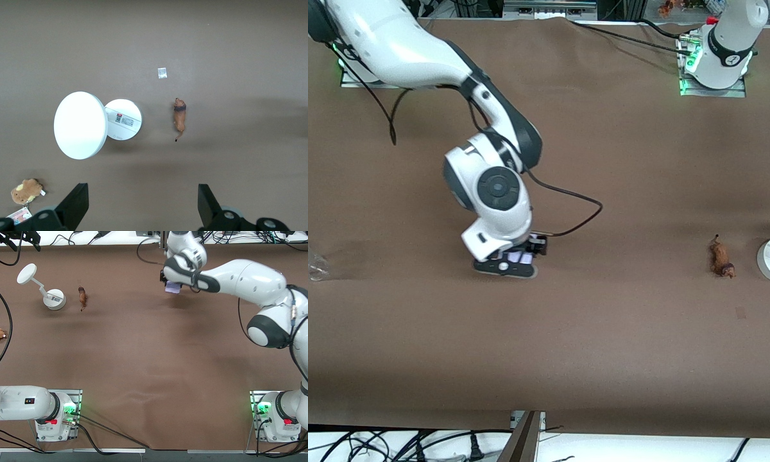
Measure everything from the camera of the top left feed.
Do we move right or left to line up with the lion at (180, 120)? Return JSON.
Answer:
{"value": "right"}
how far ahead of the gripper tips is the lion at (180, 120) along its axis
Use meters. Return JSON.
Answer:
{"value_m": 0.344}
